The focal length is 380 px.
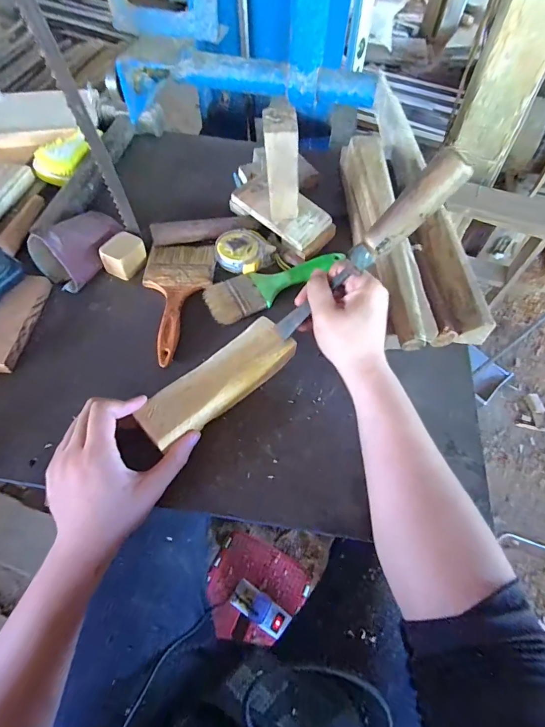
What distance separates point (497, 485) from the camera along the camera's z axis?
1.163 metres

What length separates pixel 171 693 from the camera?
0.423 metres

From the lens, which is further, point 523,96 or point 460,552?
point 523,96

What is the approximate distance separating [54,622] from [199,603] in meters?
0.207

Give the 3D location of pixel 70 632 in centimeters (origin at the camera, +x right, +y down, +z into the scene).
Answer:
(-16.4, 21.8, 32.5)

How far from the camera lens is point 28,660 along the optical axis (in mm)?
310

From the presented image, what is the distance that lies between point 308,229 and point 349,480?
32.8cm

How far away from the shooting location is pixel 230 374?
1.283 ft

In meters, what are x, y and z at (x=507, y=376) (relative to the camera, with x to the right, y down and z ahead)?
(0.845, 0.045, 1.322)

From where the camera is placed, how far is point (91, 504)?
1.067 ft

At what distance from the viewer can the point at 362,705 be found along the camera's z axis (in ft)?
1.384

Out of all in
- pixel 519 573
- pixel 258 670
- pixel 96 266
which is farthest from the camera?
pixel 519 573

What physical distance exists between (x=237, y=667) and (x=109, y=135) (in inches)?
30.74

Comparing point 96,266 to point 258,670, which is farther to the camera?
point 96,266

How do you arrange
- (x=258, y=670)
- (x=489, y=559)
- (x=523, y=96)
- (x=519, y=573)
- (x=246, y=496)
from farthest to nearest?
(x=519, y=573) → (x=523, y=96) → (x=258, y=670) → (x=246, y=496) → (x=489, y=559)

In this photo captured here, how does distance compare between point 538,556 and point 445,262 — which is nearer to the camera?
point 445,262

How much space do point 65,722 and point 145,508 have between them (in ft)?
0.835

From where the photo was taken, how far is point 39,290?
0.469m

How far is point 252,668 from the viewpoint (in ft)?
1.447

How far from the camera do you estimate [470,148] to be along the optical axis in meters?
1.023

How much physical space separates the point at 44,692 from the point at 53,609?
62 mm

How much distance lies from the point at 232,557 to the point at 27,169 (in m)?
0.810

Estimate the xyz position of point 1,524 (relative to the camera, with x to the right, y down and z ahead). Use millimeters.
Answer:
(-749, 444, 1100)
